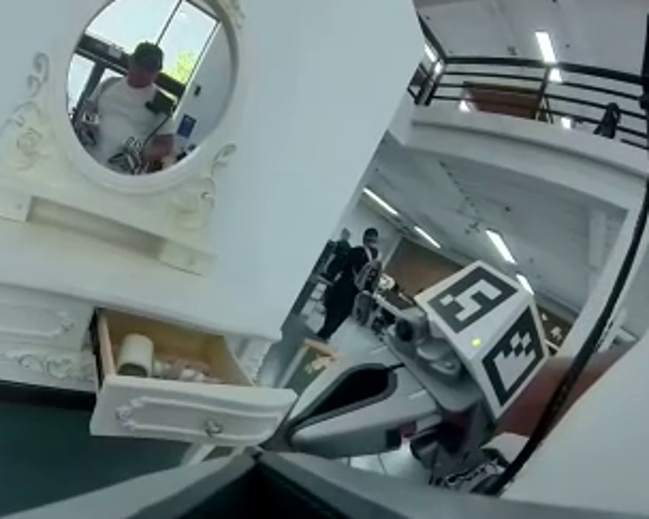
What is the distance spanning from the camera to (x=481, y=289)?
23.6 cm

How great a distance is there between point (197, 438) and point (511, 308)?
53.8cm

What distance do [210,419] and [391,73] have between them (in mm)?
1462

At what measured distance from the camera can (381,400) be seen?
227mm

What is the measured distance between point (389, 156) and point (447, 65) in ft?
4.693

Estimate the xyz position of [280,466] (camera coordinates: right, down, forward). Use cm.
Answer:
(-1.1, 6.6, 8.9)

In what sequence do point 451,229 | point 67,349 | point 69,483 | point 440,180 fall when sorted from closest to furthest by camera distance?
point 67,349, point 69,483, point 440,180, point 451,229

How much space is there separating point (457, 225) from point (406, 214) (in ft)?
3.016

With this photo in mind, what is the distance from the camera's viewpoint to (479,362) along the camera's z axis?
194 mm

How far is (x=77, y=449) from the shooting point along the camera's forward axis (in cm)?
83.1

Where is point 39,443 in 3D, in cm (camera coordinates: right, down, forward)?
(-99.3, 64.9, 73.8)

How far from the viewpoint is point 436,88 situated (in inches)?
148.52

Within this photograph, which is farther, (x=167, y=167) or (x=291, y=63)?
(x=291, y=63)

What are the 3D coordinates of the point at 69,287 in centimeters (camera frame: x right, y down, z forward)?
(-47.2, 4.0, 47.9)

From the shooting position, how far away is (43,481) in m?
0.631

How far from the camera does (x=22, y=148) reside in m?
0.601

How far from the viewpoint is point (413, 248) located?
6.469 metres

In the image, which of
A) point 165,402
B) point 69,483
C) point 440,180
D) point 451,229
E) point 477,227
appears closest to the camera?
point 165,402

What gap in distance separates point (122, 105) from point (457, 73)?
3.982 m

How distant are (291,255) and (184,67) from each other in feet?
2.684

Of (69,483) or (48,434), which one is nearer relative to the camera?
(69,483)

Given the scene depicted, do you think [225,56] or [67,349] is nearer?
[67,349]

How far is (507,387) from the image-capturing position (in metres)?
0.208
